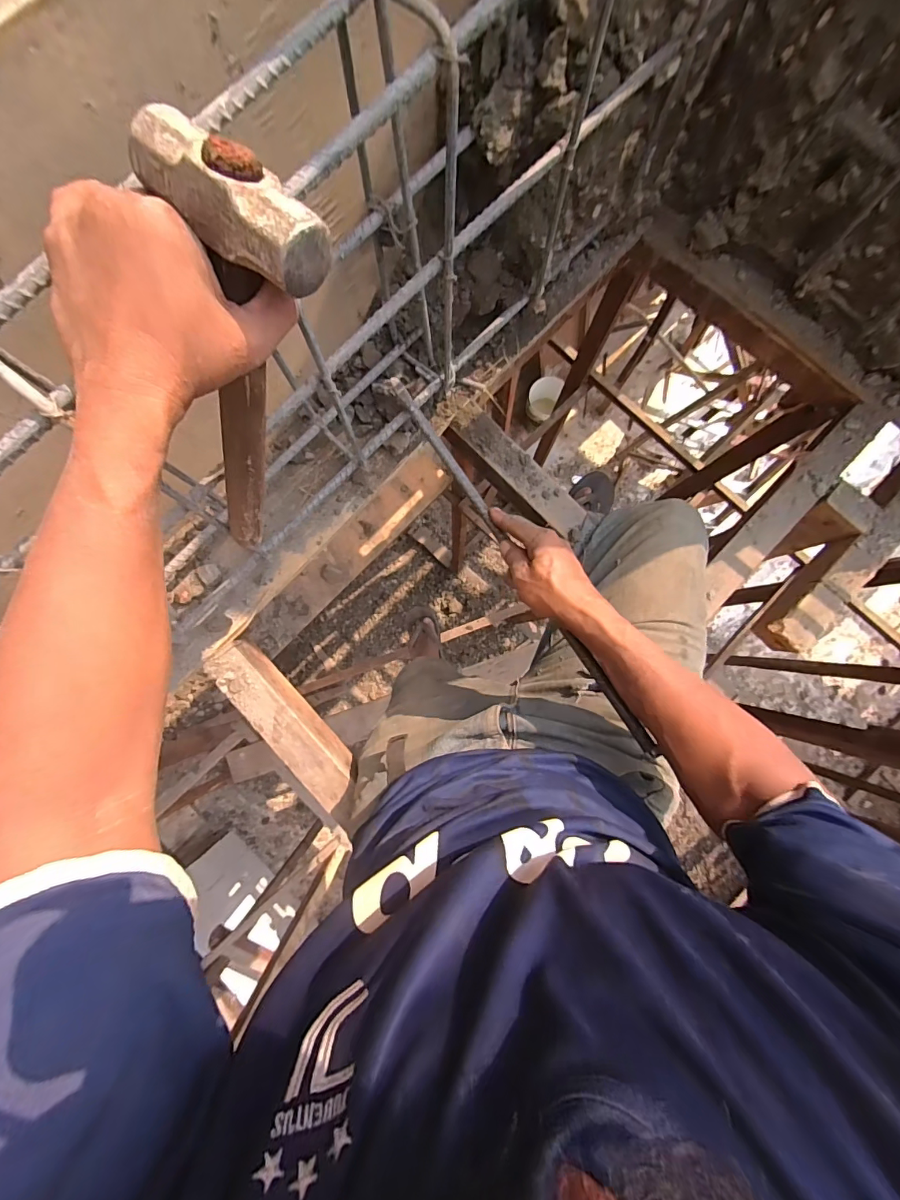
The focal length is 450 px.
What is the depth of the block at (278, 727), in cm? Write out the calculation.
Edges: (207, 656), (346, 818)
Real span across the line of sight ≈ 29.8 cm
Apparent span = √((346 - 207)² + (818 - 656)²) = 213 px
Distance = focal length · real span / apparent span = 450 · 29.8 / 213 = 63.0 cm
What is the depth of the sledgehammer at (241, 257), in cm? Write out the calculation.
Edges: (140, 108), (258, 544)
Real span across the line of sight ≈ 33.5 cm
Apparent span = √((258 - 140)² + (544 - 108)²) = 452 px
Distance = focal length · real span / apparent span = 450 · 33.5 / 452 = 33.4 cm
